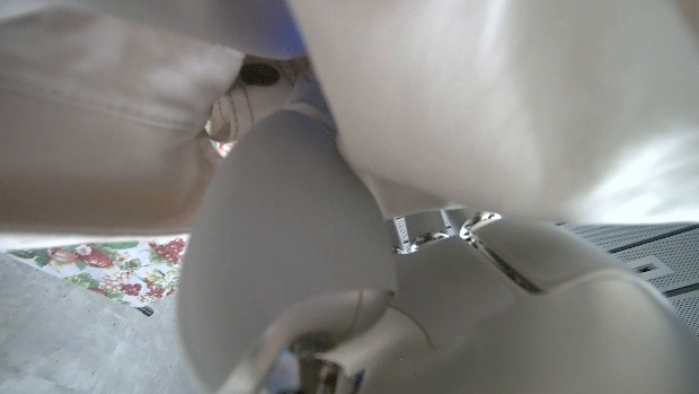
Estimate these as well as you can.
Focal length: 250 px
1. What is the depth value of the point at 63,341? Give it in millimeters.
676
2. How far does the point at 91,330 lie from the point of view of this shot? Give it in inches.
29.3
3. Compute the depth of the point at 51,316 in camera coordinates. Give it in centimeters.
66.8
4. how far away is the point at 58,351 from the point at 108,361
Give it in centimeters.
13.8
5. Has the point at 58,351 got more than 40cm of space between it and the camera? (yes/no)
Yes
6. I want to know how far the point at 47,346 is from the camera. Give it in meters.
0.644
